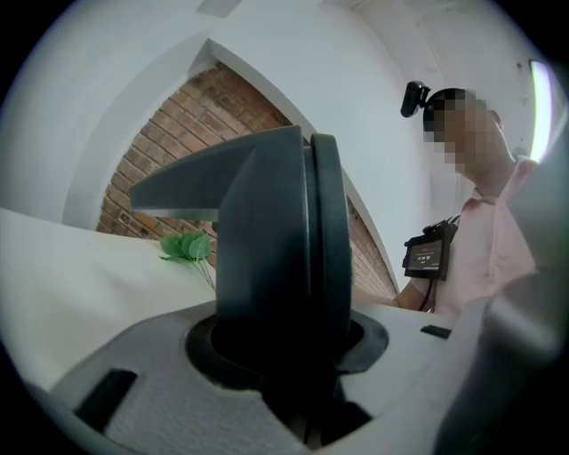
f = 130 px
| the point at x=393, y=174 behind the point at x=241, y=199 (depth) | 28.8 inches |
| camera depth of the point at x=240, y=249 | 2.4 inches |
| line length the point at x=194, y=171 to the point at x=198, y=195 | 0.8 inches |
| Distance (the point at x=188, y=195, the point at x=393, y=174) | 46.5 inches |
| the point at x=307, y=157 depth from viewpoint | 2.7 inches |
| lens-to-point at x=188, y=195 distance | 2.9 inches |
